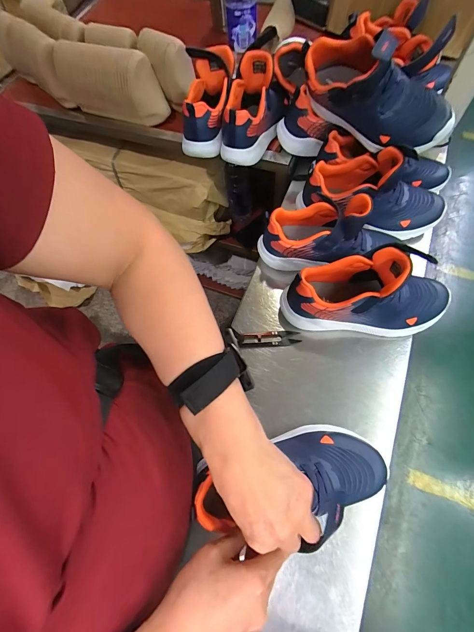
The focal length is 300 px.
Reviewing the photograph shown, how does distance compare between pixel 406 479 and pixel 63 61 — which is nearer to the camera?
pixel 406 479

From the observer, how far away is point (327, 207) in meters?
0.446

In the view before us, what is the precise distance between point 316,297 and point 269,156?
35.4 cm

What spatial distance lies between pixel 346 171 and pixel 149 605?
59.4 centimetres

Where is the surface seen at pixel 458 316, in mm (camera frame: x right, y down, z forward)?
(366, 0, 492)

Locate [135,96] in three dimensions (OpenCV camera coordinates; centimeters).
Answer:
(-20.8, -45.0, 60.9)

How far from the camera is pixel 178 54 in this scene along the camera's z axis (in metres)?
0.551

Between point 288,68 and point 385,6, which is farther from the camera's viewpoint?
point 385,6

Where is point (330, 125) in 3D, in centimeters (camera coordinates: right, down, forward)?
(16.0, -32.6, 50.9)

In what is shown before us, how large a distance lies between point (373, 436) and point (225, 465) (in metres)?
0.249

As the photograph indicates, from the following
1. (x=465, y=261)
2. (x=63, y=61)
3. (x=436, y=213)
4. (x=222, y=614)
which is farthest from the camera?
(x=63, y=61)

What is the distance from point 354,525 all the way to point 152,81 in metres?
0.830

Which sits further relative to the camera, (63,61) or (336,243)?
(63,61)

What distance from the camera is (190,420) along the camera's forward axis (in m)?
0.246

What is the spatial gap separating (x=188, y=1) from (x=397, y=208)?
90.6 centimetres

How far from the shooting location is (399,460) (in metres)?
0.414

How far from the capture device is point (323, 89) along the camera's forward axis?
43.2 centimetres

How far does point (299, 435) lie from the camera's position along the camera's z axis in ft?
1.244

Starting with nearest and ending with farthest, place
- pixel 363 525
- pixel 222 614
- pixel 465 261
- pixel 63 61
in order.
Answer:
pixel 222 614
pixel 363 525
pixel 465 261
pixel 63 61

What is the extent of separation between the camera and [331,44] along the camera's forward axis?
1.368 feet

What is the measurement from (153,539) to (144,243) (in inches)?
9.58

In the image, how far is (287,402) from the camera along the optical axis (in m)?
0.427

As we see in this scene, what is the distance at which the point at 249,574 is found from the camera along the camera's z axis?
245 millimetres
